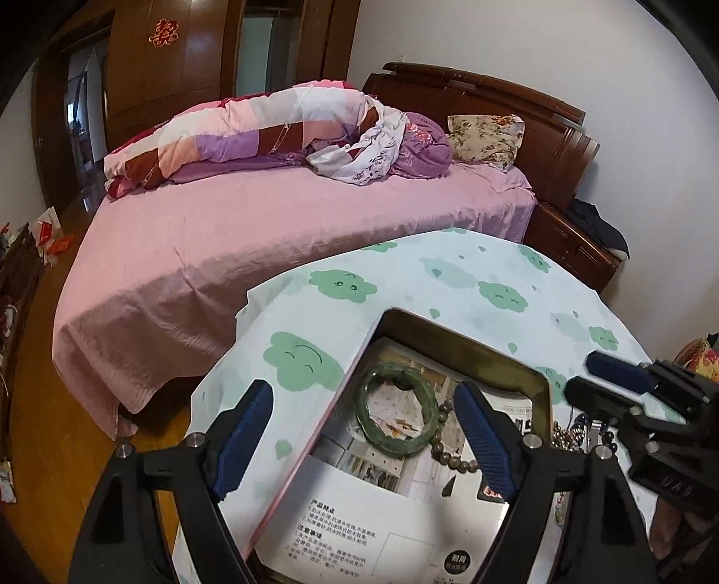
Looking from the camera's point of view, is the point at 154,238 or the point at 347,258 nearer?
the point at 347,258

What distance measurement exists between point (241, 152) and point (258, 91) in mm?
3004

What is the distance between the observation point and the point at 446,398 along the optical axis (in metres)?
0.205

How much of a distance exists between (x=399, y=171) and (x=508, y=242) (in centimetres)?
73.2

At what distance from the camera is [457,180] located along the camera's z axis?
1.068 meters

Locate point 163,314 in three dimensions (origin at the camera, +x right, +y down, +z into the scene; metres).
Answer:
(-0.424, 0.010, 0.480)

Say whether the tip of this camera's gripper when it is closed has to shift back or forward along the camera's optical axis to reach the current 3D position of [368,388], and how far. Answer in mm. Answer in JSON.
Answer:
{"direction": "forward", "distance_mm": 71}

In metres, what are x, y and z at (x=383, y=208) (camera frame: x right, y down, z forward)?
(0.062, -0.289, 0.753)

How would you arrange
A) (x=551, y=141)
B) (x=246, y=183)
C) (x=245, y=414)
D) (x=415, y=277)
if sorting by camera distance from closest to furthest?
1. (x=245, y=414)
2. (x=415, y=277)
3. (x=246, y=183)
4. (x=551, y=141)

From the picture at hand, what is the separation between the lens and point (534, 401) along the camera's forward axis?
18.9 cm

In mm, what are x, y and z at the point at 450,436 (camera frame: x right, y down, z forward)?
(66, 95, 184)

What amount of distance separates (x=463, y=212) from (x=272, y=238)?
0.653 m

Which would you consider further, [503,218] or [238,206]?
[503,218]

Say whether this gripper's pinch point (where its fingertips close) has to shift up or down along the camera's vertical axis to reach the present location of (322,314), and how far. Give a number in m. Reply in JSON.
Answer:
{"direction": "up", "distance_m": 0.031}

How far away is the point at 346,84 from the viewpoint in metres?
0.799

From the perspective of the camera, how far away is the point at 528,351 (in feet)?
0.830

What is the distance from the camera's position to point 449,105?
4.735 feet

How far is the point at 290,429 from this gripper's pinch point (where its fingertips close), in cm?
7.6

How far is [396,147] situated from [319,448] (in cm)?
103.0

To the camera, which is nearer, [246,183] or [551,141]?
[246,183]

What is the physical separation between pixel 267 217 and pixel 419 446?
636mm

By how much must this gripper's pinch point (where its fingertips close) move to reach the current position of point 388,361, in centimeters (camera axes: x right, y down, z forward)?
(2.0, 0.5, 7.5)

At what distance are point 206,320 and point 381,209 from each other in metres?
0.548

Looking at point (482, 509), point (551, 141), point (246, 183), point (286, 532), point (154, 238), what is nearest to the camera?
point (286, 532)

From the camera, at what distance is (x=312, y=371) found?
20.1 cm

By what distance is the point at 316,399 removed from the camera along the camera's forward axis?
0.186 m

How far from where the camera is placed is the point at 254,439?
0.285 ft
